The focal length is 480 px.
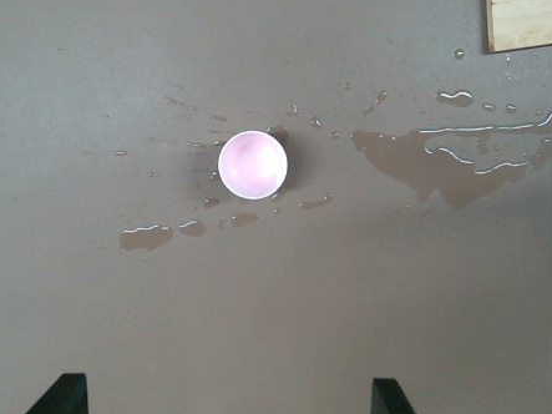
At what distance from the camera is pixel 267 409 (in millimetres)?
695

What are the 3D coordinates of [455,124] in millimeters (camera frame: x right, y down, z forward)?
(228, -105, 624)

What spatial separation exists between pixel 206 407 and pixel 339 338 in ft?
0.721

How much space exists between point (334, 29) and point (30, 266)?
0.506 meters

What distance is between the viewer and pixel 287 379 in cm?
68.7

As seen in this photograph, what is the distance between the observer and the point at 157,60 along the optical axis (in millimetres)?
598

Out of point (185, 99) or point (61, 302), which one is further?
point (61, 302)

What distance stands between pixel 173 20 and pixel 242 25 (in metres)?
0.084

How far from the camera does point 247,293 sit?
0.661 metres

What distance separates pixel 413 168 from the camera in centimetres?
63.4

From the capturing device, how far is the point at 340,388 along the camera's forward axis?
0.691m

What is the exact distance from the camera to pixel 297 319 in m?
0.670

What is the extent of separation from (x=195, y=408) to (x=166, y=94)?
0.445 metres

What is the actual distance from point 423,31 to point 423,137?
0.421 ft

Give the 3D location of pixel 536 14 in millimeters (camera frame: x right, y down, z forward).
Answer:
(313, -231, 593)

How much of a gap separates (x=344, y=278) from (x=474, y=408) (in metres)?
0.282

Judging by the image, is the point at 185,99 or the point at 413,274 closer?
the point at 185,99

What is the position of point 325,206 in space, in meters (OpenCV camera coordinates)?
(0.065, 0.000, 0.640)

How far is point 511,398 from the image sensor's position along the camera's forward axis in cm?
70.1

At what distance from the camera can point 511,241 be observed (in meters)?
0.656

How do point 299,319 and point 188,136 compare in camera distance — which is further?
point 299,319
